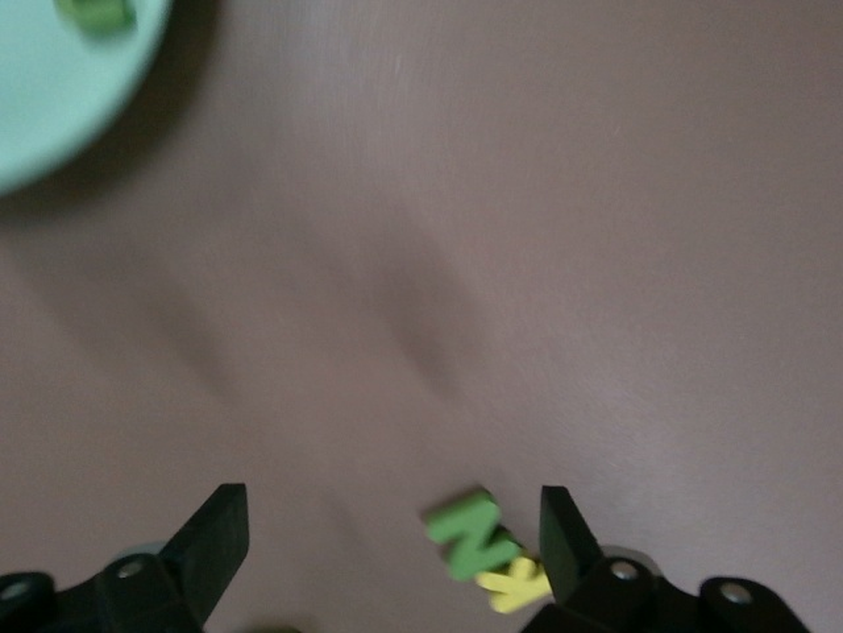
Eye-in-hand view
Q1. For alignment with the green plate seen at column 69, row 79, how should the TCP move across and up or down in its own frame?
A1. Left: 4.8 in / up: 5.9 in.

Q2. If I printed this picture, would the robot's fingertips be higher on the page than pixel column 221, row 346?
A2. No.

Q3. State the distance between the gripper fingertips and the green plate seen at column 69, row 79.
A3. 7.7 in.

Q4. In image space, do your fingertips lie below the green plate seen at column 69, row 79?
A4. Yes.

